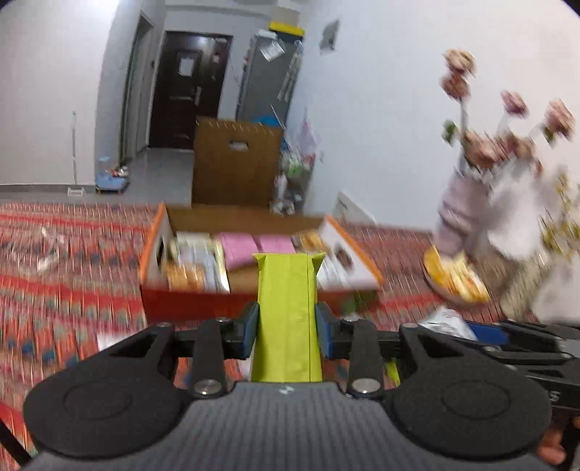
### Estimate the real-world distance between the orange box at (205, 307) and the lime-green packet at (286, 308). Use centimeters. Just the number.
19.2

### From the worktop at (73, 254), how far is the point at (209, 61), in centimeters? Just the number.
451.4

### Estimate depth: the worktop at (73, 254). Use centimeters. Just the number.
36.3

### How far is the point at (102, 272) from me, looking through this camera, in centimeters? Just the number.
35.0

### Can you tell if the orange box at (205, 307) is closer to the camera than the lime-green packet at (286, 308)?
Nope.

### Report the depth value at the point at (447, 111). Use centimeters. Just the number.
81.6

